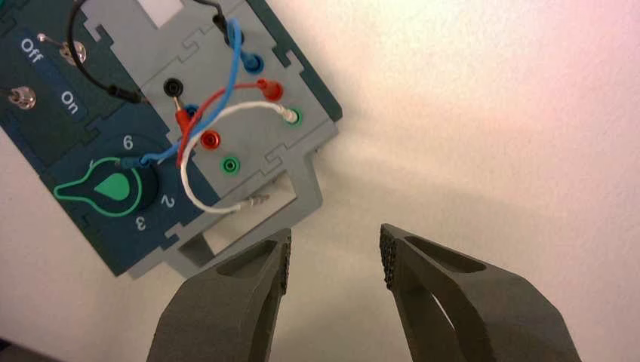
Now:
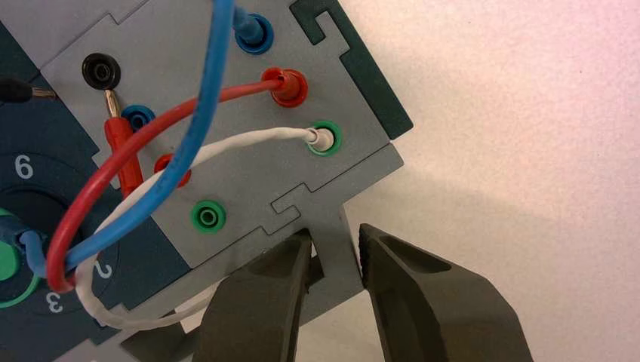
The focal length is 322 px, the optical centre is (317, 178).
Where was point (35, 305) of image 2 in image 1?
[129, 225]
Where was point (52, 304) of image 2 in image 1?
[139, 224]
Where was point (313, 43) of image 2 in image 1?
[284, 66]
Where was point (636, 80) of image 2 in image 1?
[486, 80]
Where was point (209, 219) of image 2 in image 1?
[230, 166]
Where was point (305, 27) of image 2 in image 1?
[280, 58]
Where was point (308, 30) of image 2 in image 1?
[281, 60]
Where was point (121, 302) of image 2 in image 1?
[179, 221]
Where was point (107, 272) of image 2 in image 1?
[171, 203]
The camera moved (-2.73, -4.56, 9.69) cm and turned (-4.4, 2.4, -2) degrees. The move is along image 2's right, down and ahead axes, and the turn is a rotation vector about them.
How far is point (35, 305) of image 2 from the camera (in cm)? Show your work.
Same point in image 1: (129, 225)
Lens distortion: small
Corrected for the turn = (129, 225) rotated by (4.4, -2.4, 2) degrees = (111, 194)
Shift in y = 194 - 305 = -111 px
Pixels from centre = 194 - 178 = 16 px
Depth = (focal length * move down - pixels from centre * move ahead) / shift = (322 * (-4.56) - 16 * 9.69) / (-111) = (-1468.32 - 155.04) / (-111) = -1623.36 / (-111) = 14.6 cm
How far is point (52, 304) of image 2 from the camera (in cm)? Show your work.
Same point in image 1: (139, 224)
Lens distortion: small
Corrected for the turn = (139, 224) rotated by (4.4, -2.4, 2) degrees = (121, 193)
Shift in y = 193 - 304 = -111 px
Pixels from centre = 193 - 178 = 15 px
Depth = (focal length * move down - pixels from centre * move ahead) / shift = (322 * (-4.56) - 15 * 9.69) / (-111) = (-1468.32 - 145.35) / (-111) = -1613.67 / (-111) = 14.5 cm
